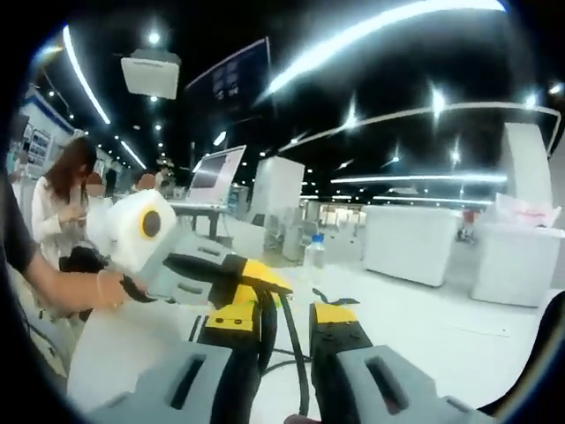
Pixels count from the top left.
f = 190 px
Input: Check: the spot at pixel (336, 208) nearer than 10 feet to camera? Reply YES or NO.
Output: NO
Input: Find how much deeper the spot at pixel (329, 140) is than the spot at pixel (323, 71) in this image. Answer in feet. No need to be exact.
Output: 7 feet
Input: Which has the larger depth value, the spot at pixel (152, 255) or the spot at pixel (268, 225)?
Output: the spot at pixel (268, 225)
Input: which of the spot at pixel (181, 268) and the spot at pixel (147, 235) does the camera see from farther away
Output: the spot at pixel (181, 268)
